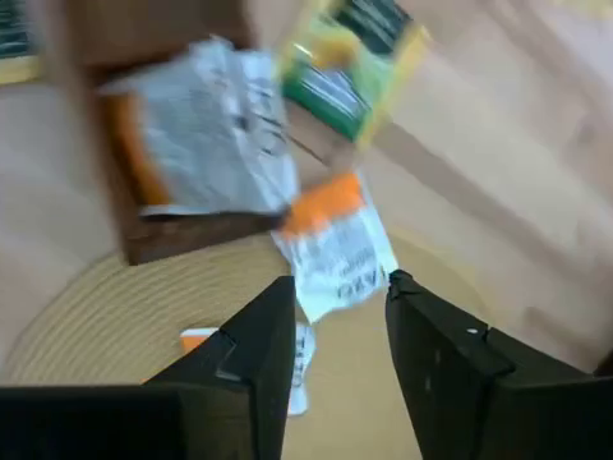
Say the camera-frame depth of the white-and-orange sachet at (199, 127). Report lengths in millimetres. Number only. 173
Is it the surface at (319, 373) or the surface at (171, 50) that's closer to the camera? surface at (171, 50)
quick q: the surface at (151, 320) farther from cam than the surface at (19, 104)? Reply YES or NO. YES
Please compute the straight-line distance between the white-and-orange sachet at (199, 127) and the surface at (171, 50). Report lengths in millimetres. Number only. 33
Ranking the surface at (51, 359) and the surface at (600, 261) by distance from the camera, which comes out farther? surface at (600, 261)
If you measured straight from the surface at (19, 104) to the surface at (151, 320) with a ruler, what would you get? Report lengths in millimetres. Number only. 132
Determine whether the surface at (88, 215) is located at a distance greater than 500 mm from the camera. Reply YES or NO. NO
